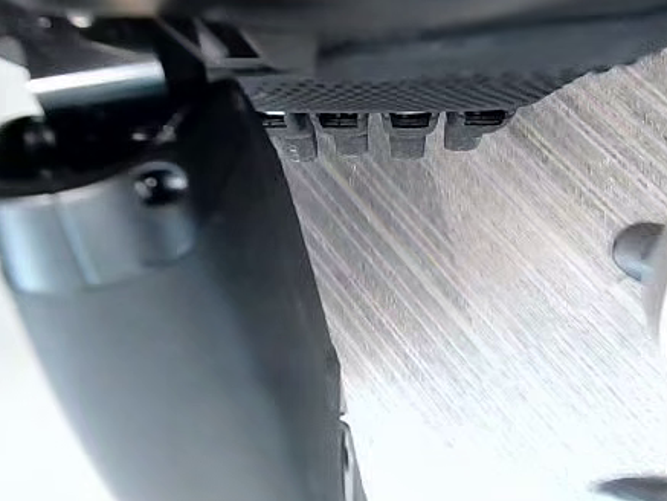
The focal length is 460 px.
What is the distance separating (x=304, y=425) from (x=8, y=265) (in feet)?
0.134

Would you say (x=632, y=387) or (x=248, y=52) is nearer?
(x=248, y=52)

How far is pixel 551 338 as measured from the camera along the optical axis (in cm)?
57.5

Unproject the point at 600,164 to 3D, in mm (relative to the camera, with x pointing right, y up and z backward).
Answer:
(328, 106, -539)

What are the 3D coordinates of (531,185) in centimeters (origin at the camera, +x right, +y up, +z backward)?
(25.8, 8.5, -57.9)

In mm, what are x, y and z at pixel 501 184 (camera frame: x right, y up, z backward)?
(223, 89, -597)

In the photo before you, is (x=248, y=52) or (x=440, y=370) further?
(x=440, y=370)

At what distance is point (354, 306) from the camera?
713 millimetres

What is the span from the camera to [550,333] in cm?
57.5

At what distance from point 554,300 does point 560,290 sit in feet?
0.046

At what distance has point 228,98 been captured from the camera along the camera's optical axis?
6.2cm

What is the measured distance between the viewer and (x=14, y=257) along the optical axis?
50 mm

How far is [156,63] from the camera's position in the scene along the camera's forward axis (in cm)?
5.6

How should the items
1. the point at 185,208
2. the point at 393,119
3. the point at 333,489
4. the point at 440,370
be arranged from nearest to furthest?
1. the point at 185,208
2. the point at 333,489
3. the point at 393,119
4. the point at 440,370

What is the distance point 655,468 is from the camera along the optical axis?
1.718 ft

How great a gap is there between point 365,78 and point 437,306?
1.995 feet

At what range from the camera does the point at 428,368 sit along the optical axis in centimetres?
65.9

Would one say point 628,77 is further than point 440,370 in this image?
No

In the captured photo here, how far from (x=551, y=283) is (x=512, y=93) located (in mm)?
560

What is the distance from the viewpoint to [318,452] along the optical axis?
0.230 feet

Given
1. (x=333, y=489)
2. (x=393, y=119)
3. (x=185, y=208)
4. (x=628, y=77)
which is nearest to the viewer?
(x=185, y=208)

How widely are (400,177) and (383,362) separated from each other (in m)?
0.277

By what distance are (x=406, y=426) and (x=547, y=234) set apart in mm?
344
